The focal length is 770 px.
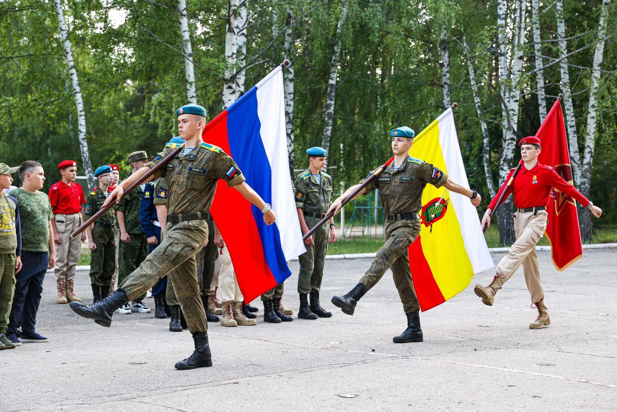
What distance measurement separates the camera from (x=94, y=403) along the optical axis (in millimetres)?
4871

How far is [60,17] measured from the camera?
19875 millimetres

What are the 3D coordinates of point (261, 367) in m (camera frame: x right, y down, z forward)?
(-0.37, 1.27, 6.05)

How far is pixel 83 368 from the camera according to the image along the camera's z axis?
19.8 feet

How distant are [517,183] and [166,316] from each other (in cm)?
438

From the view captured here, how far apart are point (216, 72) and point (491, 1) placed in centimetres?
1127

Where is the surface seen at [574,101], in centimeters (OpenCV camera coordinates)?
(868, -342, 2523)

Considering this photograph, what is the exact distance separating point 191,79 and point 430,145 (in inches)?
403

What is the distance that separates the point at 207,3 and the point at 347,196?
45.9 feet

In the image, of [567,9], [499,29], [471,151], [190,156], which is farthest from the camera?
[471,151]

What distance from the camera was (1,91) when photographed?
35.5 metres

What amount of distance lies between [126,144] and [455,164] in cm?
3399

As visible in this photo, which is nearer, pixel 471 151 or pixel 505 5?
pixel 505 5

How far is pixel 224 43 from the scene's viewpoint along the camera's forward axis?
23141 mm

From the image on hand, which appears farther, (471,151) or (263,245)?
(471,151)

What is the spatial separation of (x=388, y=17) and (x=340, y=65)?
212 centimetres

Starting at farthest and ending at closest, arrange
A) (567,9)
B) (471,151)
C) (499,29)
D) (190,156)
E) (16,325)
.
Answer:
(471,151) > (567,9) > (499,29) > (16,325) > (190,156)

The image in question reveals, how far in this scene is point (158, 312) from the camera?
930 cm

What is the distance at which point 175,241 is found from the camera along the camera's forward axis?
19.2ft

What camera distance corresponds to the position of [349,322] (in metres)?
8.69

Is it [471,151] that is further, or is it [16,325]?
[471,151]

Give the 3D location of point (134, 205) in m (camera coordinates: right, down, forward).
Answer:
(-2.22, 0.00, 9.86)
